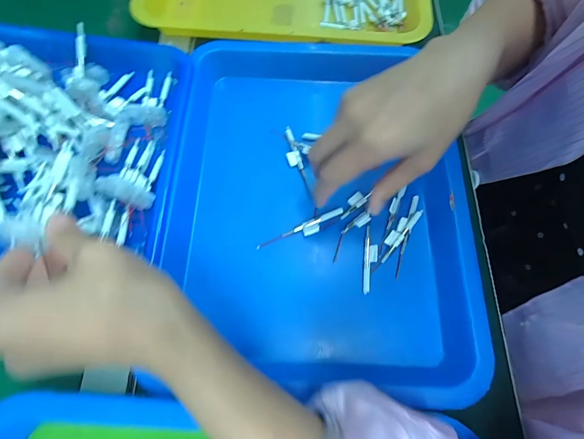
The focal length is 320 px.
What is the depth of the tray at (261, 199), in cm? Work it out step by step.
Endpoints: (306, 44), (306, 398)
Physical span ≈ 34.4 cm
Span in the image = 398 - 44 = 354 px
Depth = focal length × physical span / span in the image = 320 × 34.4 / 354 = 31.1 cm
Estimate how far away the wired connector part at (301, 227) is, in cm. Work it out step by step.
Endpoints: (256, 247), (343, 209)
Physical span ≈ 8.5 cm
Span in the image = √((343 - 256)² + (247 - 209)²) = 95 px
Depth = focal length × physical span / span in the image = 320 × 8.5 / 95 = 28.6 cm
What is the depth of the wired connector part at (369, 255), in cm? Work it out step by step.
Endpoints: (370, 224), (367, 294)
Physical span ≈ 6.1 cm
Span in the image = √((370 - 367)² + (294 - 224)²) = 70 px
Depth = focal length × physical span / span in the image = 320 × 6.1 / 70 = 27.9 cm
